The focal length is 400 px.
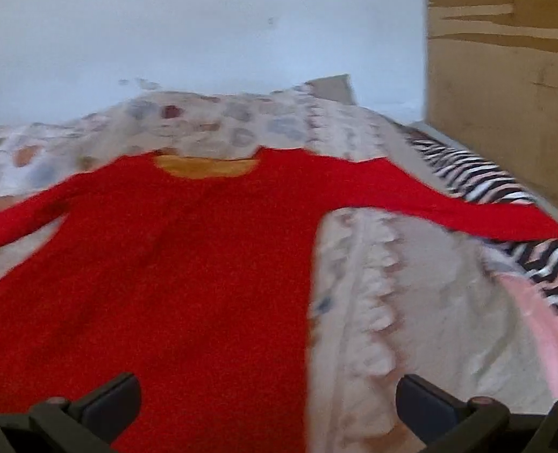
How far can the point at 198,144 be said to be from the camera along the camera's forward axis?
69.0cm

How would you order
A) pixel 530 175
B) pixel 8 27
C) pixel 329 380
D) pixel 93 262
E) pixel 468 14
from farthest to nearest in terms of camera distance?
pixel 8 27, pixel 468 14, pixel 530 175, pixel 93 262, pixel 329 380

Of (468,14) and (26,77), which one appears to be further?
(26,77)

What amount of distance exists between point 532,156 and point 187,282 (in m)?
0.895

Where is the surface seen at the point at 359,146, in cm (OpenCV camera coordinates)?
(14.0, -14.2, 68.0)

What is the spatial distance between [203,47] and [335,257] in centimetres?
133.0

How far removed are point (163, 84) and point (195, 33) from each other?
246mm

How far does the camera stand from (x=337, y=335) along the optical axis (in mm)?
292

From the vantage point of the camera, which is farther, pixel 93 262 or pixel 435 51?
pixel 435 51

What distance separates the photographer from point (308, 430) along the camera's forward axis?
8.18 inches

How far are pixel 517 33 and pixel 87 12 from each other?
1.530m

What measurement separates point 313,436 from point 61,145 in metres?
0.704

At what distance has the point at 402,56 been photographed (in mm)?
1465

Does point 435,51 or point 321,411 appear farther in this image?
point 435,51

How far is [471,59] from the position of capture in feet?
3.587

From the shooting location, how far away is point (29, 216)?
52.2cm

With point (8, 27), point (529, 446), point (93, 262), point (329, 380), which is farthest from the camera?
point (8, 27)

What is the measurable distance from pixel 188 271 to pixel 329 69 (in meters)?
1.339

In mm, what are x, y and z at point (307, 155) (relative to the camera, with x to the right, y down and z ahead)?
(45, -115, 636)

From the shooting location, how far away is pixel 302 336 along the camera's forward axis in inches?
11.05

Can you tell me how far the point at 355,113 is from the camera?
2.689ft

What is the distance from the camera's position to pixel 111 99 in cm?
151.5

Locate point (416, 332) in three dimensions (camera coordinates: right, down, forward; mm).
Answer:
(107, 80, 289)
